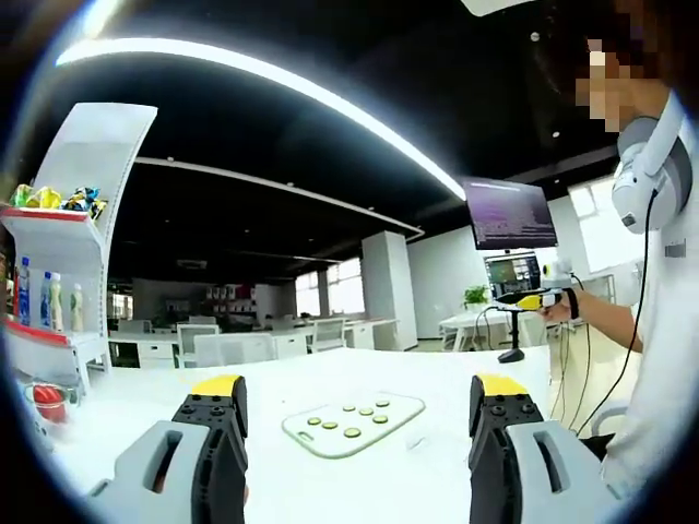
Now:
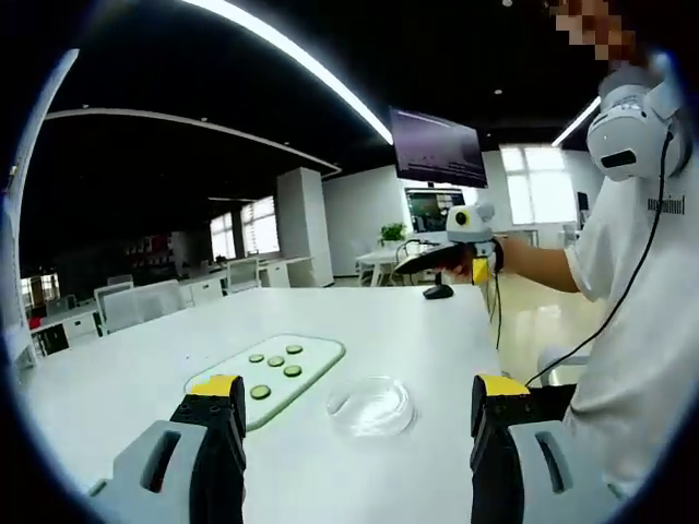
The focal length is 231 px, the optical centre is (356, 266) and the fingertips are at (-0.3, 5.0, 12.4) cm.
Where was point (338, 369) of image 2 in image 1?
[418, 420]
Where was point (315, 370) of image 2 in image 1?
[399, 420]
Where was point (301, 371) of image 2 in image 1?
[388, 420]
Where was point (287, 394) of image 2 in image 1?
[374, 436]
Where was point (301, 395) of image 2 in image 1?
[386, 437]
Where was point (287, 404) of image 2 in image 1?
[373, 443]
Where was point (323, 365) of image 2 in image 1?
[406, 416]
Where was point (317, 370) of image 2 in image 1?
[401, 420]
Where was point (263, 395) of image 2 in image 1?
[354, 435]
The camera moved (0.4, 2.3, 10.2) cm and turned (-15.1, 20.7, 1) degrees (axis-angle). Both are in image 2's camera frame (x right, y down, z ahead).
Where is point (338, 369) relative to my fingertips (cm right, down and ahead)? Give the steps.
Same point in image 1: (418, 420)
Lens distortion: too large to triangulate
Depth by eye ≈ 35.2 cm
Right of the camera ≈ -3.0 cm
Down from the camera ≈ 16.9 cm
Offset = (right, down, depth) - fingertips = (-3.0, 16.9, 35.2) - (-0.3, 5.0, 12.4) = (-2.7, 11.9, 22.8) cm
Between the fingers? no
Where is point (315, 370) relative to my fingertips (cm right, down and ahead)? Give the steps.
Same point in image 1: (399, 420)
Lens distortion: too large to triangulate
Depth by eye ≈ 34.5 cm
Right of the camera ≈ -6.7 cm
Down from the camera ≈ 17.0 cm
Offset = (right, down, depth) - fingertips = (-6.7, 17.0, 34.5) - (-0.3, 5.0, 12.4) = (-6.4, 12.0, 22.1) cm
Between the fingers? no
